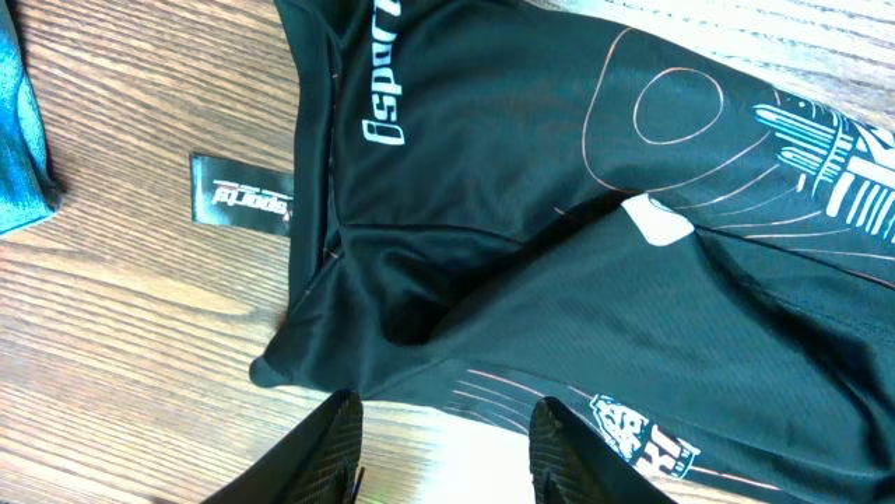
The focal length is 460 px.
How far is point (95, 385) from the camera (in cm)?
26.3
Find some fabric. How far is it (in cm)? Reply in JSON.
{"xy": [681, 307], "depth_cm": 17.2}
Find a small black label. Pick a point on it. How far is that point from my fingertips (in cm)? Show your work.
Where the fingertips would meet: at (444, 414), depth ~ 9.5 cm
Small black label: at (241, 191), depth ~ 19.0 cm
Forward = object depth - fingertip depth = 19.0 - 9.5 = 9.5 cm
Right of the fingertips ~ -8.7 cm
Down from the fingertips ~ -6.0 cm
Distance = sqrt(forward**2 + right**2 + down**2) = sqrt(9.5**2 + (-8.7)**2 + (-6.0)**2) = 14.2 cm
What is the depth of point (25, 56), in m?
0.17
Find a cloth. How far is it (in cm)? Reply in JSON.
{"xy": [30, 195], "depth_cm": 18.1}
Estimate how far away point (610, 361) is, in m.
0.18
